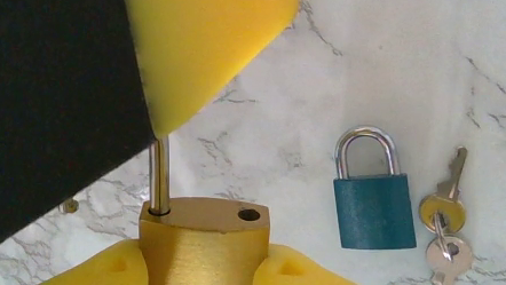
To centre the blue padlock located at 373,203, which direction would be counterproductive to pan, right or left?
Answer:
Left.
Two claims: the blue padlock located at 373,203 is to the left of the brass padlock located at 203,244, or the blue padlock located at 373,203 is to the right of the brass padlock located at 203,244, from the camera's view. Which direction appears in the true claim: right or left?
Answer:
Right.
If this photo were flipped top to bottom, would the shackle located at 358,132 appear to the left or right of the silver key located at 447,269?
Answer:
Left.
Applying a synthetic depth-of-field filter focused right near the lens, which would lose more detail, the blue padlock located at 373,203 or the brass padlock located at 203,244?
Answer:
The blue padlock.
Which way would a fan aimed from the silver key located at 447,269 at the shackle located at 358,132 push the air, left or right as seen by the camera?
Answer:
Left.
In a depth visualization where nearer surfaces are drawn brighter, which would appear darker, the silver key located at 447,269 or the brass padlock located at 203,244?
Answer:
The silver key.
